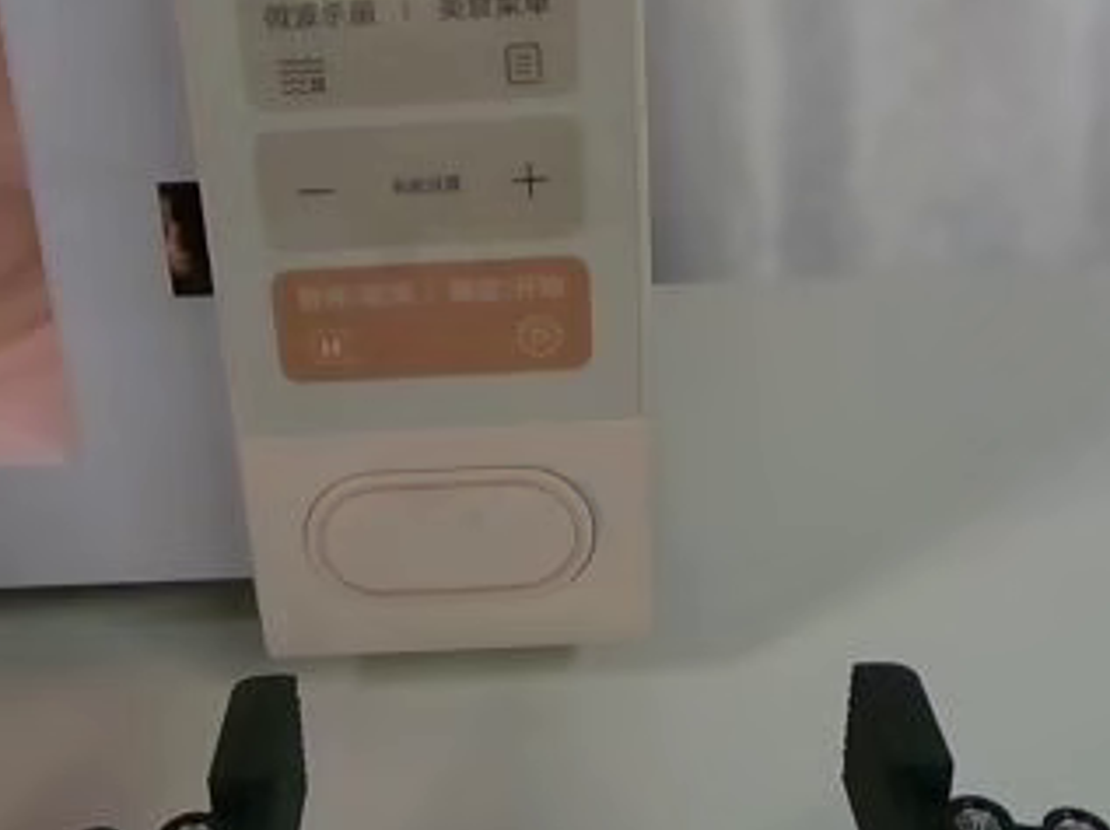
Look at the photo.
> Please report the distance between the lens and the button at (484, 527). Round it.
27 centimetres
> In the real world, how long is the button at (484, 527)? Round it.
6 centimetres
